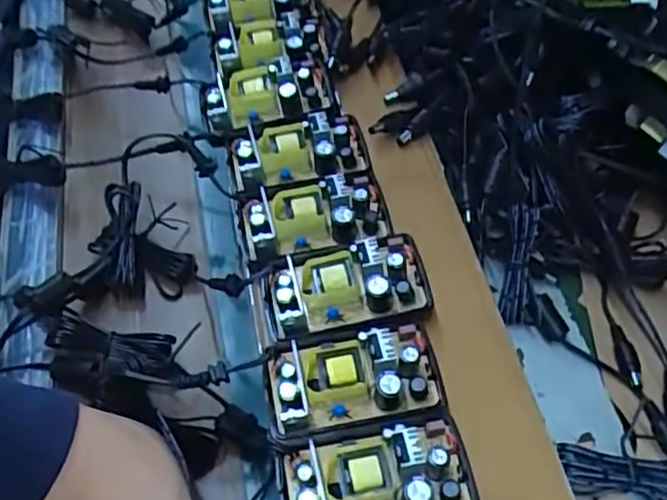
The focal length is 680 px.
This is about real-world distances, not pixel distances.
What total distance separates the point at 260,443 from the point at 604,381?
0.192 m

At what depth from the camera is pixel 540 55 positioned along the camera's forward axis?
1.392ft

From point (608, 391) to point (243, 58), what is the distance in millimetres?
293

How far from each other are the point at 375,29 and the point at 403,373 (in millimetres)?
250

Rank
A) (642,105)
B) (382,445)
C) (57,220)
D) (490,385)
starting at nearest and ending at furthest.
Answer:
(382,445), (490,385), (642,105), (57,220)

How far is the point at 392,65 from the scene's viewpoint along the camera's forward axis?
45.6cm

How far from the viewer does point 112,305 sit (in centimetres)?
42.7

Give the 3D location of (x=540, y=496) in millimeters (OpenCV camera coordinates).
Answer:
(89, 106, 296)

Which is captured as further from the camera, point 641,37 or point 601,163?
point 601,163

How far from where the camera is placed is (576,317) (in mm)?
421

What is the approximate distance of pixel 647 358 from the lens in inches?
15.23

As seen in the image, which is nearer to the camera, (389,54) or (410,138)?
(410,138)

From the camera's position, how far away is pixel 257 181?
37.5cm

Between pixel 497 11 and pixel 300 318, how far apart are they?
24.1 centimetres

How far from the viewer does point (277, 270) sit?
0.351m

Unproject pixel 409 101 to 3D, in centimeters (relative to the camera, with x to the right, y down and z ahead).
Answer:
(4.7, -9.3, 42.9)

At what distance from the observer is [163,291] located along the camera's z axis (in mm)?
421

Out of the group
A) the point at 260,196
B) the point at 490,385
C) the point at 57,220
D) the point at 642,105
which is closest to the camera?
the point at 490,385

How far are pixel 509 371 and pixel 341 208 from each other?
11.5 cm

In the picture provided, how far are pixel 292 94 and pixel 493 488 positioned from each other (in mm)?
242

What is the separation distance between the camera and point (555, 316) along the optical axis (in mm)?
392

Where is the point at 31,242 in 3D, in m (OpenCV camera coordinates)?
(-0.193, -0.005, 0.434)

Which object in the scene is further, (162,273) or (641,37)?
(162,273)
